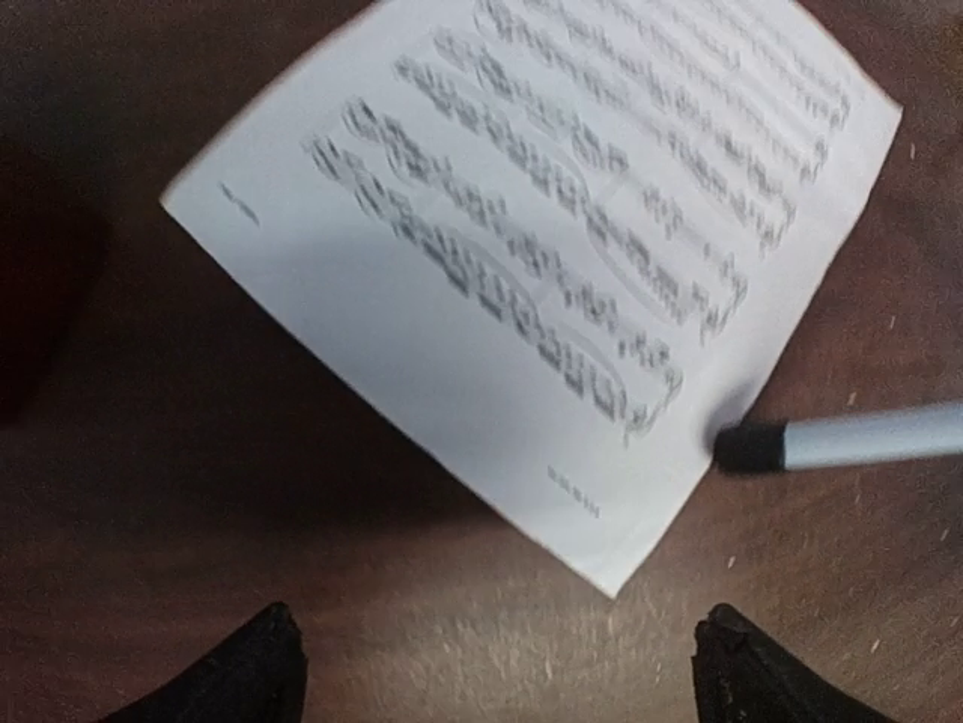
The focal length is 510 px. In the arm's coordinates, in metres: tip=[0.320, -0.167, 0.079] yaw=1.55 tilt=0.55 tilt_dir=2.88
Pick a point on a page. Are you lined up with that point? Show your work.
Page: pixel (552, 225)
Spot straight below the gripper: (471, 561)
Offset right in the image ≈ 0.026 m
Offset up in the image ≈ 0.112 m
Image right, in the arm's axes = (cos(yaw), sin(yaw)) = (cos(1.55), sin(1.55)) = (0.021, 1.000)
Image up, in the arm's axes = (-sin(yaw), cos(yaw)) = (-1.000, 0.021)
Move = offset right · image right + offset up · image up = 0.026 · (0.021, 1.000) + 0.112 · (-1.000, 0.021) = (-0.111, 0.028) m
New position = tip + move = (0.320, -0.167) + (-0.111, 0.028) = (0.209, -0.139) m
Length of the move = √((-0.111)² + 0.028²) = 0.114 m
Lined up (within 0.02 m)? 0.114 ≥ 0.02, so no
